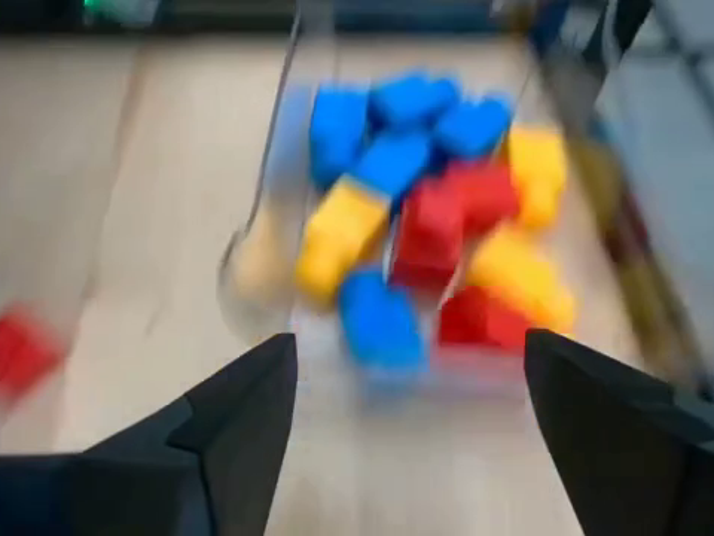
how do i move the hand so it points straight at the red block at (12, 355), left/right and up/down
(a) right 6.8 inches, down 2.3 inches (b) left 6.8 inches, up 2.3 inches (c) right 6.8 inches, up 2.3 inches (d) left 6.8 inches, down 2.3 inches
(d)

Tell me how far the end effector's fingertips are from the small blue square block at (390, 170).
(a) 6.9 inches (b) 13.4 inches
(a)

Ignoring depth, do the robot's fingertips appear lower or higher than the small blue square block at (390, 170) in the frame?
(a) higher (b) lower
(b)

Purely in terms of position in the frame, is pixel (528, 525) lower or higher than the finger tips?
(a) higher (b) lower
(b)

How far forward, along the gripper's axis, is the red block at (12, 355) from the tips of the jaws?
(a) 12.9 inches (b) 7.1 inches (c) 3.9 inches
(c)

